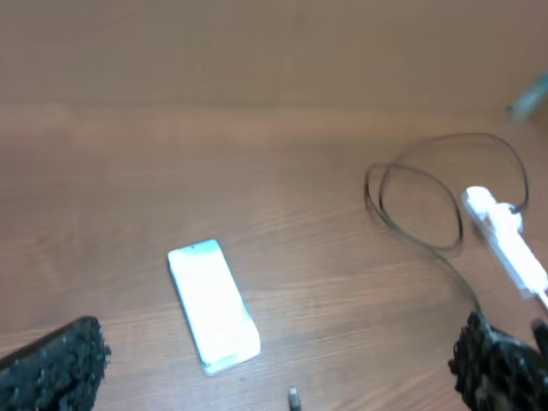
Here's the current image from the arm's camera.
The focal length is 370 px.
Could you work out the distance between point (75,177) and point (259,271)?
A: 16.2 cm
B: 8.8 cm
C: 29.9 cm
C
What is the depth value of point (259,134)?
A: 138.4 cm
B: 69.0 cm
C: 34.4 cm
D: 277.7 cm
B
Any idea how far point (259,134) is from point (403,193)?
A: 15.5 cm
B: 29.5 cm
B
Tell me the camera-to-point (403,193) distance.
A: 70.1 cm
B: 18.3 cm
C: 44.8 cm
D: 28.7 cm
A
